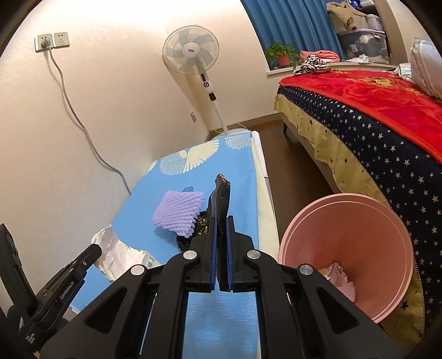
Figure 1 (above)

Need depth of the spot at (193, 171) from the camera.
54.4 cm
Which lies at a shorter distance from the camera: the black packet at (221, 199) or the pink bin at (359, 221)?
The black packet
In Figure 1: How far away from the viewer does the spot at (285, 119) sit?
107.2 cm
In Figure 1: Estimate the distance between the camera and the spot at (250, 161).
43.6 cm
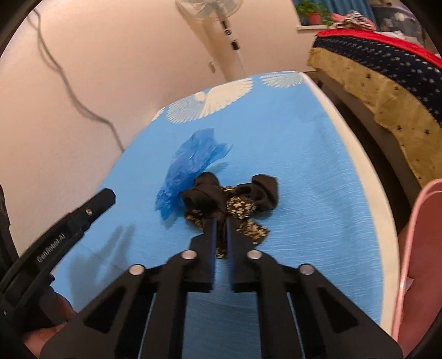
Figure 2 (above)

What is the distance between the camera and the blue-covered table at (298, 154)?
17.0 cm
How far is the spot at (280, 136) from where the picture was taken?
20.4 cm
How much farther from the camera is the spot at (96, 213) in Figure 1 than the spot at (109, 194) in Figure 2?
27.0 cm
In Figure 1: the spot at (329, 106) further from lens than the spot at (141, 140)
No
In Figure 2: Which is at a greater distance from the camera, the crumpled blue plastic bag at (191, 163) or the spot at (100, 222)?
The spot at (100, 222)
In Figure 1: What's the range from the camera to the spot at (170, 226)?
28.9 cm
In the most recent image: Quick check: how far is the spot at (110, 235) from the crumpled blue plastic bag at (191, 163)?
17.2 cm
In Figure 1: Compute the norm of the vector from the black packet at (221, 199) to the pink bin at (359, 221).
32.0 cm
